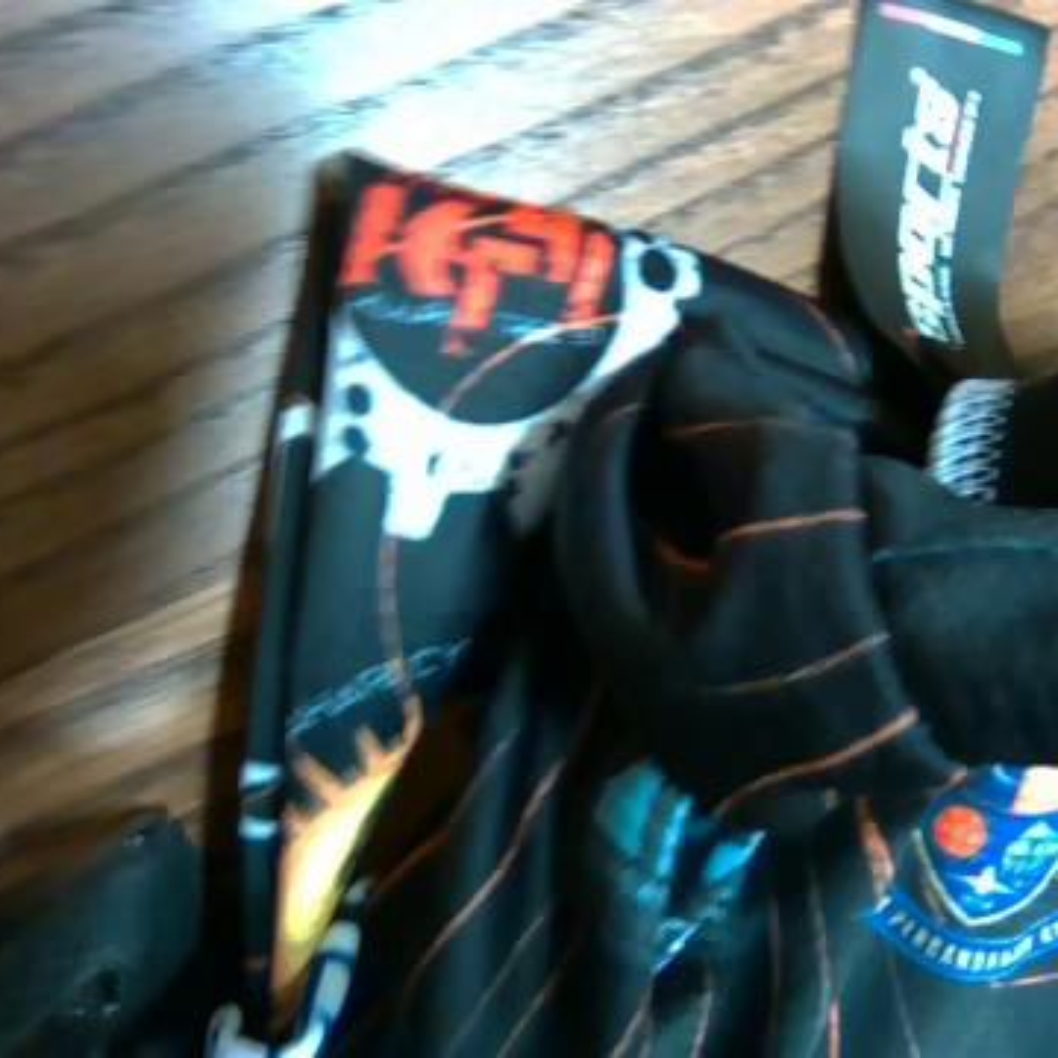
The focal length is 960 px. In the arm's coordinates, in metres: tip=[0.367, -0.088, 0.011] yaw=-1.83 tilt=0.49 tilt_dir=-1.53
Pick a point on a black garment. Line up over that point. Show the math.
Black garment: at (739, 686)
Spot straight below the gripper: (631, 869)
Gap right in the picture ≈ 0.006 m
Gap up in the picture ≈ 0.022 m
Picture right, in the arm's axes = (cos(yaw), sin(yaw)) = (cos(-1.83), sin(-1.83)) = (-0.256, -0.967)
Picture up, in the arm's axes = (-sin(yaw), cos(yaw)) = (0.967, -0.256)
Move = gap right × picture right + gap up × picture up = 0.006 × (-0.256, -0.967) + 0.022 × (0.967, -0.256) = (0.020, -0.011) m
Goal = tip + move = (0.367, -0.088) + (0.020, -0.011) = (0.387, -0.099) m
Distance to move = √(0.020² + (-0.011)²) = 0.023 m
Lined up before the move (within 0.02 m)? 0.023 ≥ 0.02, so no
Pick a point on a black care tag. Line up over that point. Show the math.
Black care tag: at (947, 57)
Spot straight below the gripper: (631, 869)
Gap right in the picture ≈ 0.052 m
Gap up in the picture ≈ 0.080 m
Picture right, in the arm's axes = (cos(yaw), sin(yaw)) = (cos(-1.83), sin(-1.83)) = (-0.256, -0.967)
Picture up, in the arm's axes = (-sin(yaw), cos(yaw)) = (0.967, -0.256)
Move = gap right × picture right + gap up × picture up = 0.052 × (-0.256, -0.967) + 0.080 × (0.967, -0.256) = (0.064, -0.071) m
Goal = tip + move = (0.367, -0.088) + (0.064, -0.071) = (0.431, -0.159) m
Distance to move = √(0.064² + (-0.071)²) = 0.096 m
Lined up before the move (within 0.02 m)? 0.096 ≥ 0.02, so no
